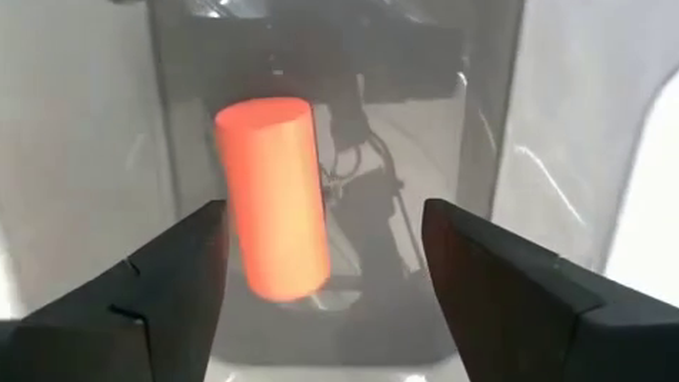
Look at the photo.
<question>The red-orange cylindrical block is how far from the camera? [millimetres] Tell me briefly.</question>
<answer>Depth: 136 millimeters.</answer>
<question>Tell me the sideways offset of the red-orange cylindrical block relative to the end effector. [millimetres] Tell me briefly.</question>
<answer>Close to 13 millimeters left.</answer>
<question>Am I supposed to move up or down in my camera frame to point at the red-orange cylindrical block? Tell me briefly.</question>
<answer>Down, in its own frame.</answer>
